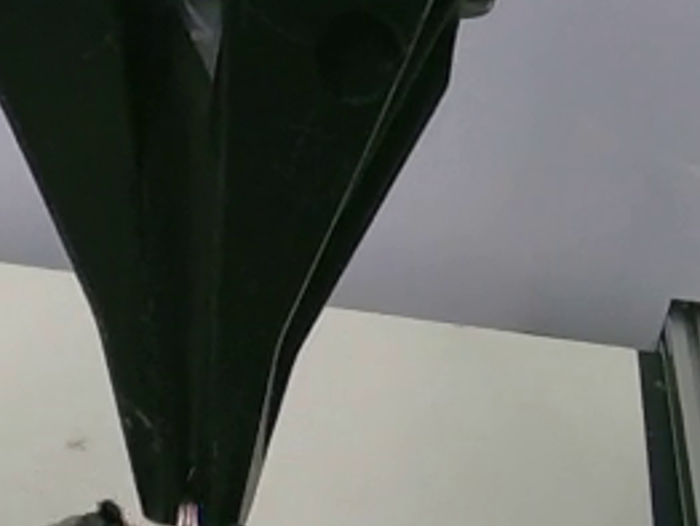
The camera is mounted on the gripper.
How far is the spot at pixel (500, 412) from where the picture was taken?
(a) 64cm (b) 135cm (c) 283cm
a
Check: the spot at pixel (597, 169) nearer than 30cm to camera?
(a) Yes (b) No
b
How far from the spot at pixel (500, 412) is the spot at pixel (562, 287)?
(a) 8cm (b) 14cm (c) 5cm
b
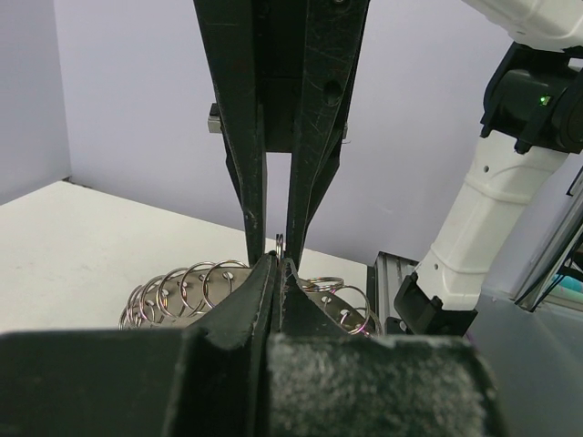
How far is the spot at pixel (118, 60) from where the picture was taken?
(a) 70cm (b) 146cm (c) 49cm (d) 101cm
a
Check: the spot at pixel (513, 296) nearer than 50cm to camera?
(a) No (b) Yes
a
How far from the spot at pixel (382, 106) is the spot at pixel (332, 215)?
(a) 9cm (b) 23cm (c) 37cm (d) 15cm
b
